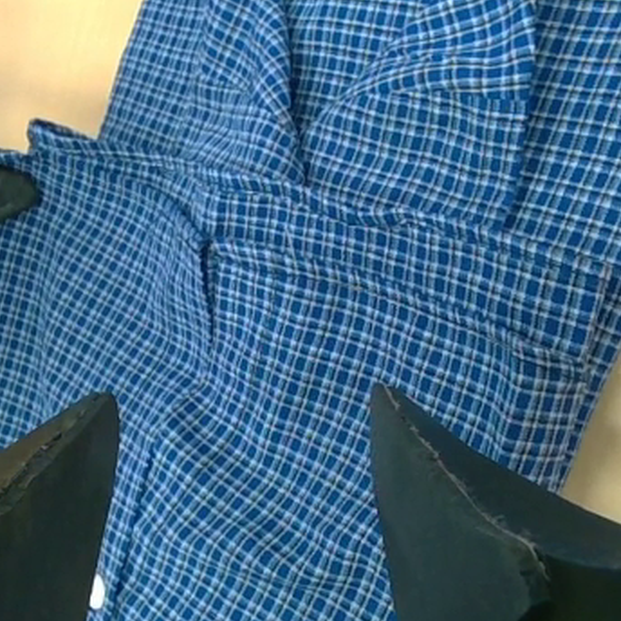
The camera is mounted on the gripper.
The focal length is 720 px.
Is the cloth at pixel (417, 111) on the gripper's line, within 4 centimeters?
No.
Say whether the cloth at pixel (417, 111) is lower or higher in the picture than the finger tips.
Higher.
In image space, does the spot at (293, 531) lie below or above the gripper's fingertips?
Below.
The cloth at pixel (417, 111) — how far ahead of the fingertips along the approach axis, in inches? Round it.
5 inches.
